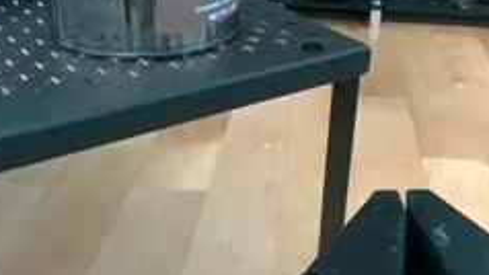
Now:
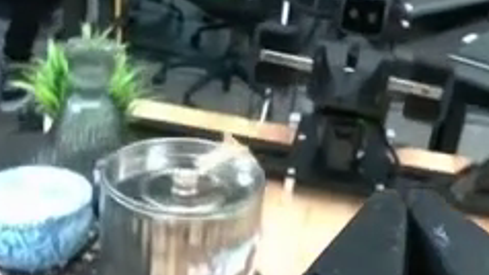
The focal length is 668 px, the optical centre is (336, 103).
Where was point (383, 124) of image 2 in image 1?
out of view
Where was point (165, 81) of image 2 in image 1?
hidden
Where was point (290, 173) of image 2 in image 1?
out of view
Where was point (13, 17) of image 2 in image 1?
out of view
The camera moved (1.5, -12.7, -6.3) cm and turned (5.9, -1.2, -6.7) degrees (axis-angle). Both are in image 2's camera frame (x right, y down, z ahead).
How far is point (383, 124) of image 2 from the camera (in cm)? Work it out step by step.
Same point in image 1: out of view, so can't triangulate
Depth by eye ≈ 82.6 cm
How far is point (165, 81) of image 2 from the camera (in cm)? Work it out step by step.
Same point in image 1: hidden, so can't triangulate
Depth by eye ≈ 345.3 cm
